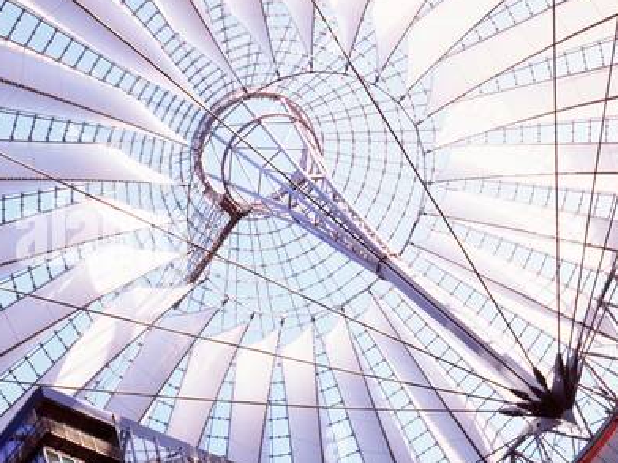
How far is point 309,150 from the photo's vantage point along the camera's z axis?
39772mm

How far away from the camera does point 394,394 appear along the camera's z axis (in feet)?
134

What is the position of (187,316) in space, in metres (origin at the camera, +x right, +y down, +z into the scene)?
(-4.19, 2.93, 39.19)

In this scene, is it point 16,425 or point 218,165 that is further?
point 218,165

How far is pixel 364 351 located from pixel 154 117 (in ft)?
37.6

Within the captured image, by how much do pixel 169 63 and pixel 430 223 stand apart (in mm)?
10934

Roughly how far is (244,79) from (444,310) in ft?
44.2

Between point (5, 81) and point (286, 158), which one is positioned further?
point (286, 158)

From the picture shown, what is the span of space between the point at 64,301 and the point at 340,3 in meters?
12.7

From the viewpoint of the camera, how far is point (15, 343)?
36119mm

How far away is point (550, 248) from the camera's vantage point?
3947cm

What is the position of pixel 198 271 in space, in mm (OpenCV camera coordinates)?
(-3683, 1304, 37900)

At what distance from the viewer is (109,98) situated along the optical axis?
107 ft

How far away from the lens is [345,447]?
4247cm

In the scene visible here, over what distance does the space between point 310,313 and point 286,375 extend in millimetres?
2461

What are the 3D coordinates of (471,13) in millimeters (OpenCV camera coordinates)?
(4166, -5758, 32289)

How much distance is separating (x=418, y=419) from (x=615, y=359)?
7822 mm

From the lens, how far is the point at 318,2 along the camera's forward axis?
32.4 m

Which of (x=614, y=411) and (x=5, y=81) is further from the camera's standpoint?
(x=614, y=411)

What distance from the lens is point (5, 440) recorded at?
3404cm

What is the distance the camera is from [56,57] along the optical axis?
32.6 metres
